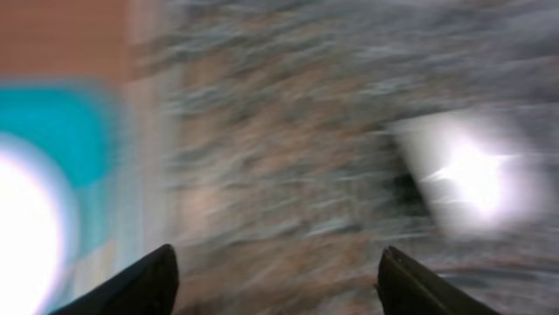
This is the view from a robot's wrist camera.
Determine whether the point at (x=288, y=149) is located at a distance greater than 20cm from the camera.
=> yep
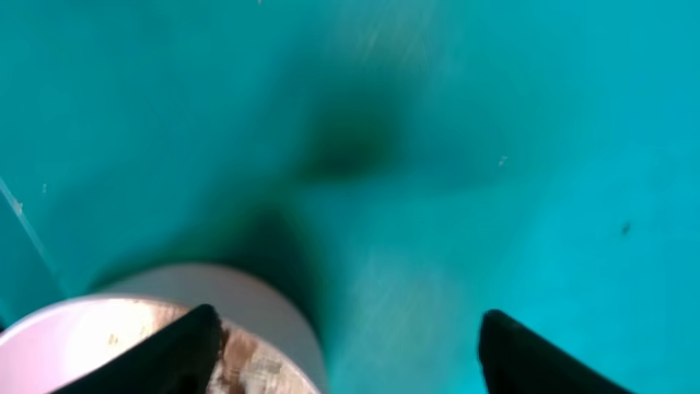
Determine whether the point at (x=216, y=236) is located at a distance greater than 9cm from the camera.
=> yep
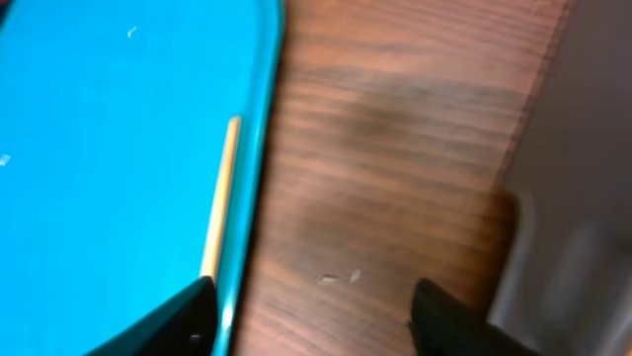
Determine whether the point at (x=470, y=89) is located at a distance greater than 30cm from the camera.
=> nope
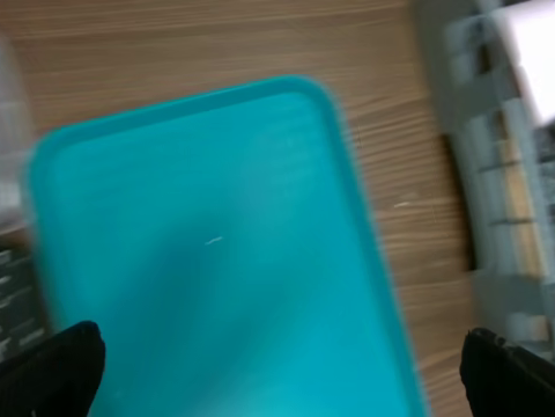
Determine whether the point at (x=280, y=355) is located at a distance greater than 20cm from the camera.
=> yep
